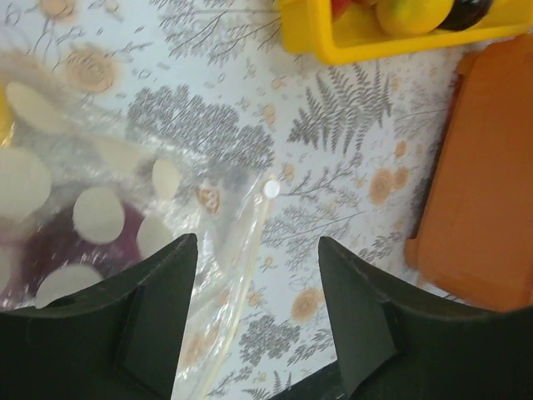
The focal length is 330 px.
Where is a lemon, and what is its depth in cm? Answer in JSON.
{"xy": [400, 17], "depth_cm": 28.8}
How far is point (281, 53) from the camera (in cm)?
28.1
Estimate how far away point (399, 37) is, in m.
0.308
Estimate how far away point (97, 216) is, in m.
0.186
